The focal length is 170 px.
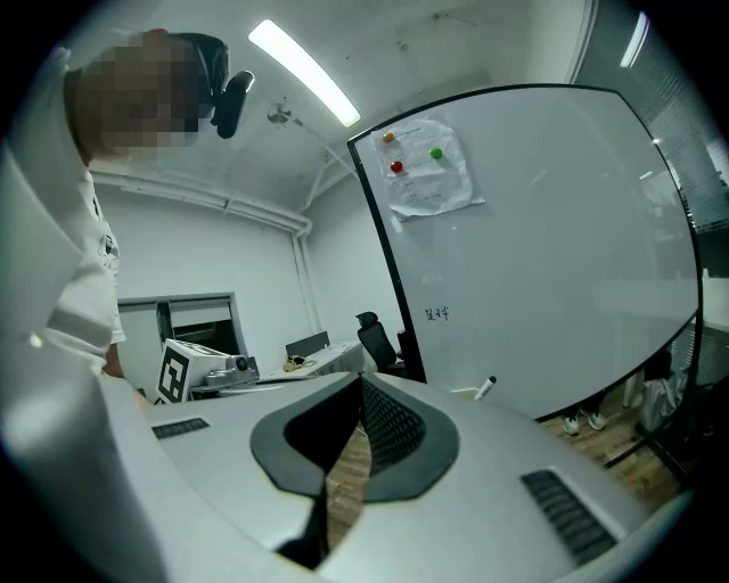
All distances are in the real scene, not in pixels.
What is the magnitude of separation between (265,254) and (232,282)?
0.698 m

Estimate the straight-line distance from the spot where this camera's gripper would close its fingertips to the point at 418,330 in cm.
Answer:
30.3

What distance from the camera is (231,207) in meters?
1.730

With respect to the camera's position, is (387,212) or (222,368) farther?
(387,212)

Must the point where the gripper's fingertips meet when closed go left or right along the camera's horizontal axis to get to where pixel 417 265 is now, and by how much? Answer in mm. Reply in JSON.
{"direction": "right", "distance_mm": 126}

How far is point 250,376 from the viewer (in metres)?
0.179

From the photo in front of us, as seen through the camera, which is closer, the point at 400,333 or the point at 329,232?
the point at 400,333

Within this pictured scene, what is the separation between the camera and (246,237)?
6.941ft

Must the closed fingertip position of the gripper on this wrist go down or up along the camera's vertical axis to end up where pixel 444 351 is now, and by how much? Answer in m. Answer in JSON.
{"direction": "down", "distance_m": 0.089}

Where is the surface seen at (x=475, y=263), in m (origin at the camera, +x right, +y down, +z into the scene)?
(0.235, -0.051, 0.325)

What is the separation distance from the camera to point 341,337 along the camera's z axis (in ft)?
8.995

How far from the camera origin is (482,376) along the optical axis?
0.317 m

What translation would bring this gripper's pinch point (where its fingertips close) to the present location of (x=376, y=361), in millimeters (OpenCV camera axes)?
(135, 716, 1606)

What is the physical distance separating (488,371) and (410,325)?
8.23 inches

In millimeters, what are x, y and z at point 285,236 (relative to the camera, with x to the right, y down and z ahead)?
(-1364, -895, 2763)

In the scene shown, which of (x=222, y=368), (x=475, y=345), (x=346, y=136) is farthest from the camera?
(x=346, y=136)

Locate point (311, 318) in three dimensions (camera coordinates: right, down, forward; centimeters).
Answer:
(-86.3, 49.7, 273.0)

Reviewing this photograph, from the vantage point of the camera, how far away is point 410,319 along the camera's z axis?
0.383 metres

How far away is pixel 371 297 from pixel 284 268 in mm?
1460

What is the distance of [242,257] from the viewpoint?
2.008 meters

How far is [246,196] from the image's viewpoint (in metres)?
1.784

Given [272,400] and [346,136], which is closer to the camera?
[272,400]

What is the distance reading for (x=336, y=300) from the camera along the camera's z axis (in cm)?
277.6

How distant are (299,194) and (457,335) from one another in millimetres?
3470

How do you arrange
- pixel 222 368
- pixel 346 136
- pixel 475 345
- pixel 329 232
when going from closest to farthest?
pixel 222 368
pixel 475 345
pixel 346 136
pixel 329 232

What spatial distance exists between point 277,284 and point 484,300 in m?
2.589

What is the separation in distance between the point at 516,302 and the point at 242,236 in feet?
9.158
